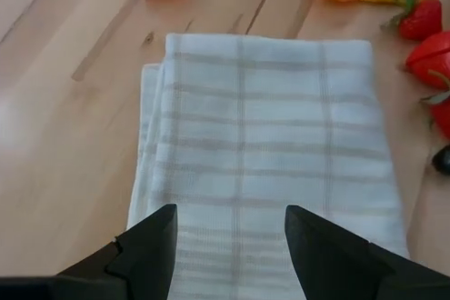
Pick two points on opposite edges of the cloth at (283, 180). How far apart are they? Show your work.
True size ≈ 18.0 cm
Endpoints: (135, 180), (394, 180)
Size in pixels = 394 − 135 = 259 px
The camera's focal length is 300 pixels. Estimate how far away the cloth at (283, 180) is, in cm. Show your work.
Distance from the camera = focal length × true size ÷ size in pixels = 300 × 18.0 ÷ 259 = 20.8 cm
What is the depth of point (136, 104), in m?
0.259
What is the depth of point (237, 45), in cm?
22.6
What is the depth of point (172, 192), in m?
0.201
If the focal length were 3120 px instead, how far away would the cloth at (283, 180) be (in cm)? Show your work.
Distance from the camera = focal length × true size ÷ size in pixels = 3120 × 18.0 ÷ 259 = 216.8 cm
